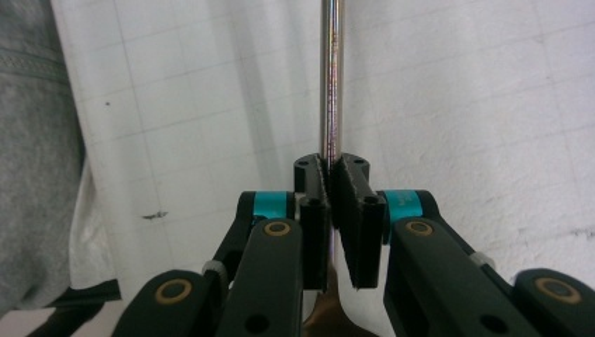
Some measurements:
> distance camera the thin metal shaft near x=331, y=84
The camera is 10 centimeters from the thin metal shaft near x=331, y=84.
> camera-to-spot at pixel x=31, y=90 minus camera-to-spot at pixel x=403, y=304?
11 centimeters, approximately.
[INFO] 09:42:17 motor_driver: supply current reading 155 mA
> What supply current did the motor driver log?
155 mA
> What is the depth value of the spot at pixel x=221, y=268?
I'd say 7 centimeters.
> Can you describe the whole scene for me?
A black two-jawed gripper with teal accents grasps a slender, shiny metal utensil. Beneath it is a pale surface marked with faint grid lines and a few dark smudges. Grey fabric is visible along the left side.
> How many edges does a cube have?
12 edges
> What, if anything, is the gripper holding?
It is holding a thin, shiny metal utensil between its two black jaws.
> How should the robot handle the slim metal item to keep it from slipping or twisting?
Keep the jaws firmly closed around its narrow stem and move it slowly so it doesn't rotate.
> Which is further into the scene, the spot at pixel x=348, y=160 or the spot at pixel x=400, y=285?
The spot at pixel x=348, y=160 is more distant.
